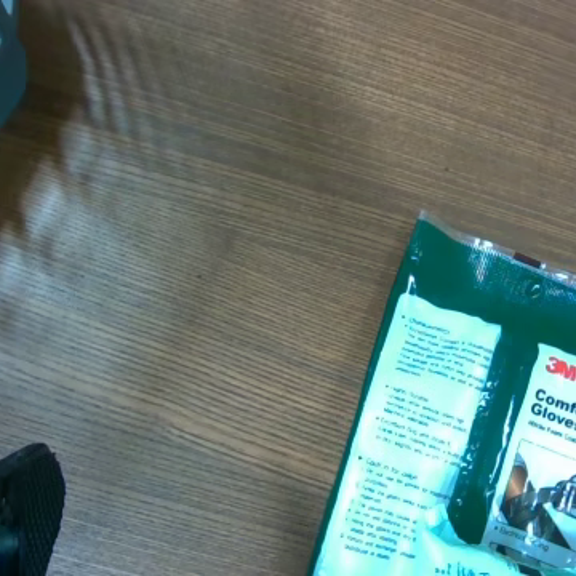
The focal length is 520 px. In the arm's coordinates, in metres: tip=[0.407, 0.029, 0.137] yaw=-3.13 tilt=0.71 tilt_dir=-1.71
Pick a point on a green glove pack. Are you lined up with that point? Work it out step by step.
Green glove pack: at (504, 391)
Going straight down, the gripper lands at: (290, 439)
Offset right in the image ~ 0.097 m
Offset up in the image ~ 0.023 m
Image right, in the arm's axes = (cos(yaw), sin(yaw)) = (cos(-3.13), sin(-3.13)) = (-1.000, -0.012)
Image up, in the arm's axes = (-sin(yaw), cos(yaw)) = (0.012, -1.000)
Move = offset right * image right + offset up * image up = 0.097 * (-1.000, -0.012) + 0.023 * (0.012, -1.000) = (-0.097, -0.024) m
Goal = tip + move = (0.407, 0.029) + (-0.097, -0.024) = (0.310, 0.005) m
Length of the move = sqrt((-0.097)**2 + (-0.024)**2) = 0.100 m
Lined up (within 0.02 m)? 0.100 >= 0.02, so no
